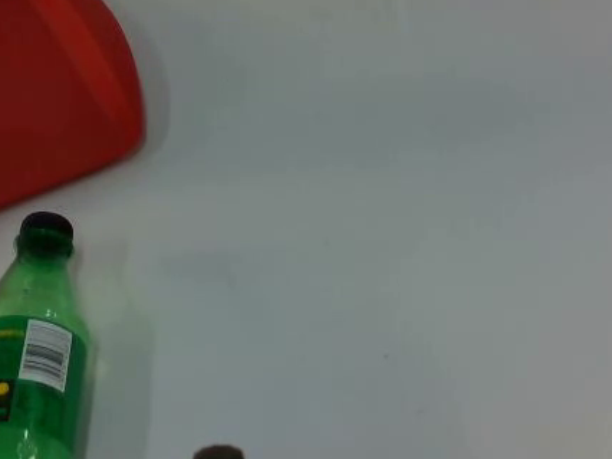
Please work out how wide the black cap at (45, 233) is. I need it in centimetres. Round it. Number only. Answer: 3
What's the distance from my viewpoint to the black cap at (45, 233)? I need it in centimetres. Round it. Number only. Answer: 48
